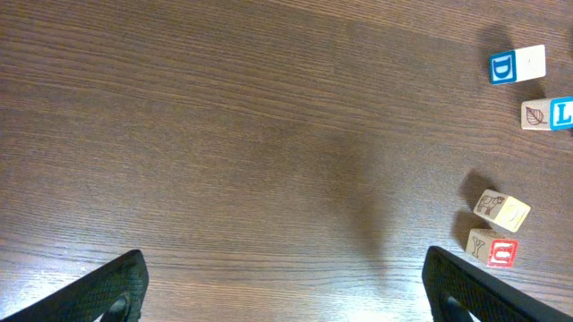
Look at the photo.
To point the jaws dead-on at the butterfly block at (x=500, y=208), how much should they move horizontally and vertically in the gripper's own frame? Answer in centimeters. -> The in-plane displacement from the gripper axis to the butterfly block at (x=500, y=208) amounts to 21.7 cm to the right and 10.0 cm down.
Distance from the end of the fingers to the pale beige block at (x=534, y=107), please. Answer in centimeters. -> From the fingertips, the distance to the pale beige block at (x=534, y=107) comes to 33.6 cm.
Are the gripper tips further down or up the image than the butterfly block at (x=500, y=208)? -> In the image, the gripper tips appear further down.
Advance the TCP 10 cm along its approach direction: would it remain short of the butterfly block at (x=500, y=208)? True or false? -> true
